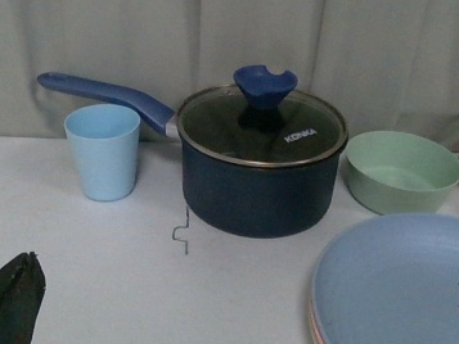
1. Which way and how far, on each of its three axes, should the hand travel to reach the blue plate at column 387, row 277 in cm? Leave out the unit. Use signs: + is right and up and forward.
[15.7, -24.5, 24.7]
